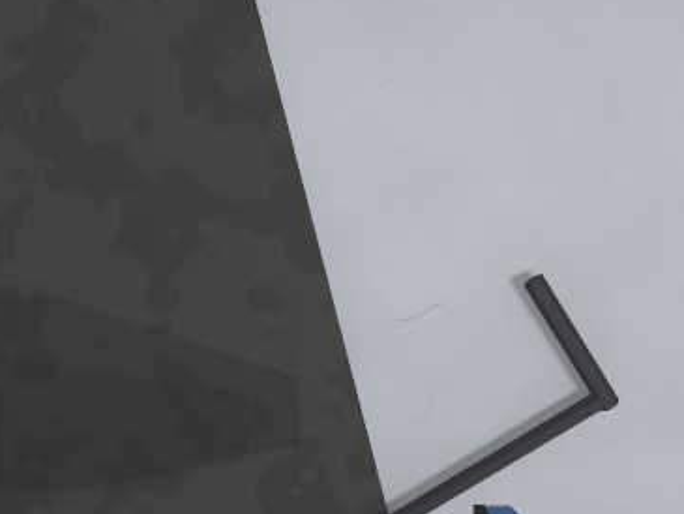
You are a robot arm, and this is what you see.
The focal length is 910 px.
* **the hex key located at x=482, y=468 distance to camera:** 172 millimeters
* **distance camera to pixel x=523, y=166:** 167 millimeters
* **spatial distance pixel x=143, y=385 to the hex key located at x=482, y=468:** 67 millimeters
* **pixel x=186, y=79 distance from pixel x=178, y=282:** 37 millimeters
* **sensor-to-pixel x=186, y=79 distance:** 164 millimeters
